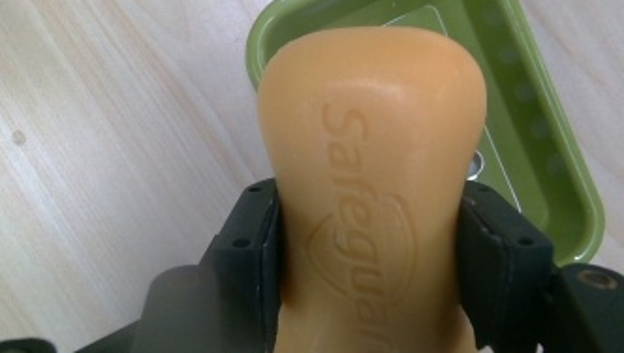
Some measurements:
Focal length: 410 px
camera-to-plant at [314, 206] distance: No plant in view
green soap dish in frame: Yes
